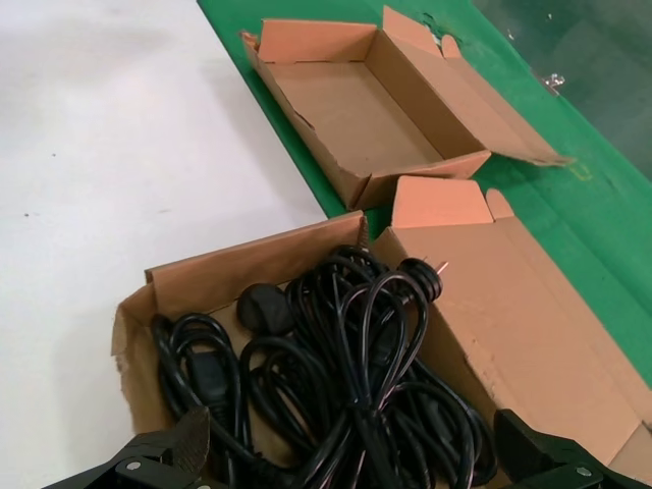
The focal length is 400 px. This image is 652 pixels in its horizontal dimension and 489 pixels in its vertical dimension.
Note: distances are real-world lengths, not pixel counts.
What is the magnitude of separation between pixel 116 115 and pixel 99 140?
37mm

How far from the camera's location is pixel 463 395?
29.4 cm

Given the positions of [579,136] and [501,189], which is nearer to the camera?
[501,189]

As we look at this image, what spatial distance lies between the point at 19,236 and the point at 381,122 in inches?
15.42

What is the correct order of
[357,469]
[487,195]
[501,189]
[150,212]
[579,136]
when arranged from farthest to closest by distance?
[579,136]
[501,189]
[487,195]
[150,212]
[357,469]

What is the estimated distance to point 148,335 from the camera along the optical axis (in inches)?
10.54

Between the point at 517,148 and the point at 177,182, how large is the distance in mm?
443

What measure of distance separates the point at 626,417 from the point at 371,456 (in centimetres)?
28.1

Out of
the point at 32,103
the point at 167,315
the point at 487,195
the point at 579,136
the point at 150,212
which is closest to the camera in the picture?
the point at 167,315

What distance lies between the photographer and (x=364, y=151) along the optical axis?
457mm

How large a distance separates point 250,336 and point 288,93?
0.305 metres

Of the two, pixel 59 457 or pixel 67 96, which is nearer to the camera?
pixel 59 457

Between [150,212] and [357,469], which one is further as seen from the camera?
[150,212]

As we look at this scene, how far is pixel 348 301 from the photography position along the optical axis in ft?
0.854

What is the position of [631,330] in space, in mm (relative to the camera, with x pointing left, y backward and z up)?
(-333, -434, -92)

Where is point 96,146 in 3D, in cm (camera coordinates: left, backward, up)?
(20.6, -35.2, 9.0)

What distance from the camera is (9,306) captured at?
10.19 inches

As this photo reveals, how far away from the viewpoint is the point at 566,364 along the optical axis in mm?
349

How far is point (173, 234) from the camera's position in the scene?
327mm

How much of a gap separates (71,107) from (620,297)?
61.8 cm

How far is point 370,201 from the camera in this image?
0.395 metres

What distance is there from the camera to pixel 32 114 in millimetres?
350

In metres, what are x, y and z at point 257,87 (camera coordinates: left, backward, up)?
(0.083, -0.468, 0.188)
